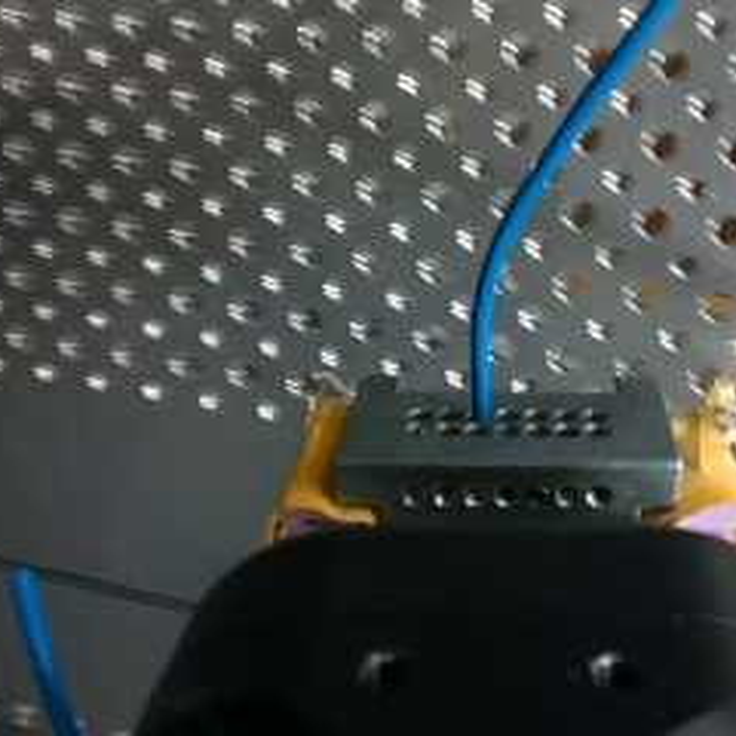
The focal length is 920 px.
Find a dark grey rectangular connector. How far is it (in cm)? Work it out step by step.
Pixel: (571, 458)
Edge pixels: (338, 450), (676, 450)
Size in the image = 676 − 338 = 338 px
Real size ≈ 4.2 cm
Depth = focal length × real size ÷ size in the image = 920 × 4.2 ÷ 338 = 11.4 cm
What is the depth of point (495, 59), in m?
0.254
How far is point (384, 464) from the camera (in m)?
0.112
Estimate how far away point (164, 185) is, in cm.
28.6
